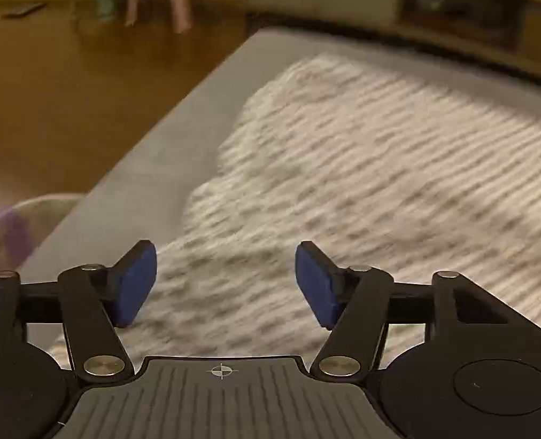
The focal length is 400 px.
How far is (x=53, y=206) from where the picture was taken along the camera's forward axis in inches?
22.82

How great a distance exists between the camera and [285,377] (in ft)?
0.212

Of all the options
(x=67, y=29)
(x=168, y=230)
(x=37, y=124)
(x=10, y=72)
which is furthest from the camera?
(x=67, y=29)

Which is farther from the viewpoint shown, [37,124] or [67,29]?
[67,29]

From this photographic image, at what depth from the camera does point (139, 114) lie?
125.6 centimetres

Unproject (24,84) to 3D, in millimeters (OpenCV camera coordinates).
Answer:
(-1045, -552, 1392)

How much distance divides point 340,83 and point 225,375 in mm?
368

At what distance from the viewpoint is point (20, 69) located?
1.482 m

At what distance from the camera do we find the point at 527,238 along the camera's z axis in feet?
0.816

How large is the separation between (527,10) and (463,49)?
33.9 centimetres

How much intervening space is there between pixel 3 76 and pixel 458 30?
2.030 m

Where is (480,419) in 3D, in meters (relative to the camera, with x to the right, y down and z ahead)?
(0.036, 0.034, 0.054)

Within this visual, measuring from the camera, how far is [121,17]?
1.872 meters

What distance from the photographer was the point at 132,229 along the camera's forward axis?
29.3 cm

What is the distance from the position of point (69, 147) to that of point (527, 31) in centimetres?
174.4

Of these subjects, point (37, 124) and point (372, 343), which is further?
point (37, 124)

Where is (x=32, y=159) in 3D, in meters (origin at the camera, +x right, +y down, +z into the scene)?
(-0.737, -0.167, 1.076)

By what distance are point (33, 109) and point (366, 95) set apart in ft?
4.446

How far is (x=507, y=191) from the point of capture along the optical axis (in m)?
0.280

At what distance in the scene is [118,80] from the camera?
1.412m

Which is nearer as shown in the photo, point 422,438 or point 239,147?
point 422,438

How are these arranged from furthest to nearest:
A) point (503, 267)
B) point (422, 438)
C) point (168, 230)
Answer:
point (168, 230) > point (503, 267) > point (422, 438)

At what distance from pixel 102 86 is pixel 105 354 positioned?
1540 millimetres
